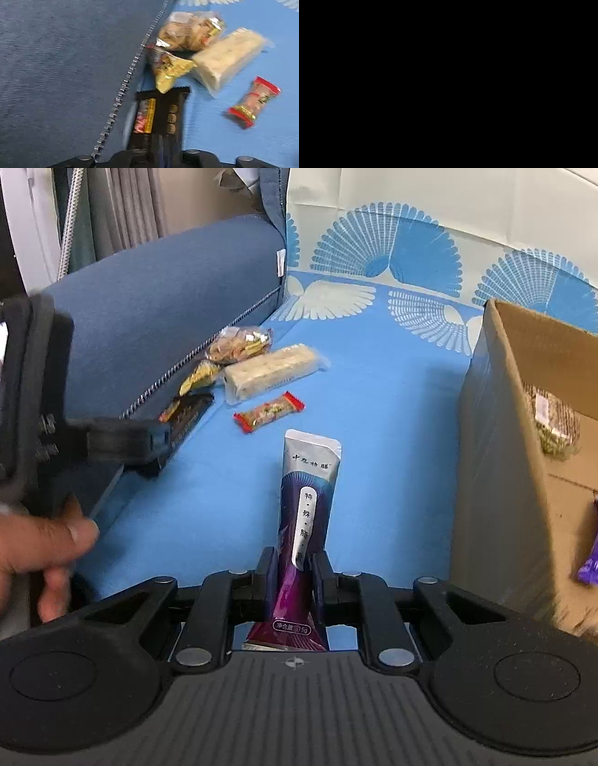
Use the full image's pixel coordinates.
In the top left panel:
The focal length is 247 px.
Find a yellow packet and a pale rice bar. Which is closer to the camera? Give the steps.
Yellow packet: pixel (168, 68), depth ~ 23.1 cm
Pale rice bar: pixel (226, 59), depth ~ 25.8 cm
Compare the depths: 23.1 < 25.8
Closer to the camera: yellow packet
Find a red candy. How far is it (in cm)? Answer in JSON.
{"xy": [253, 106], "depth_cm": 22.1}
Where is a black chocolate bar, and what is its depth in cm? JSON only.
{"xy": [159, 117], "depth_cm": 21.3}
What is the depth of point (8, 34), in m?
0.089
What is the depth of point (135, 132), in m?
0.209
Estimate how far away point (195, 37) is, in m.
0.271
